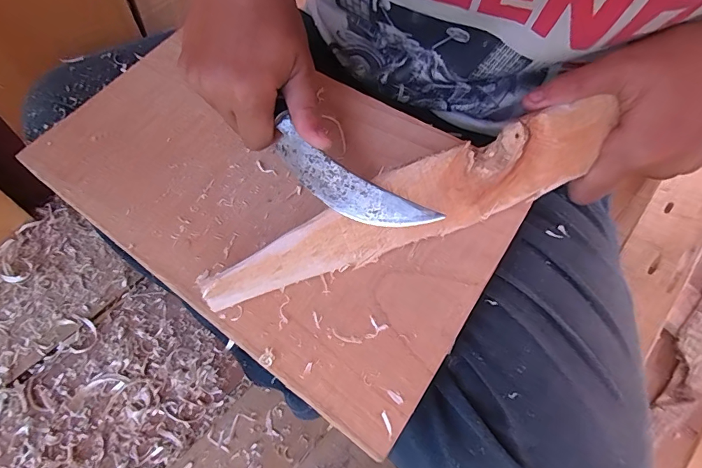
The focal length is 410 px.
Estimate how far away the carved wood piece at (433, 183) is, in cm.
25.1
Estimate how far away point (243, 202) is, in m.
0.294
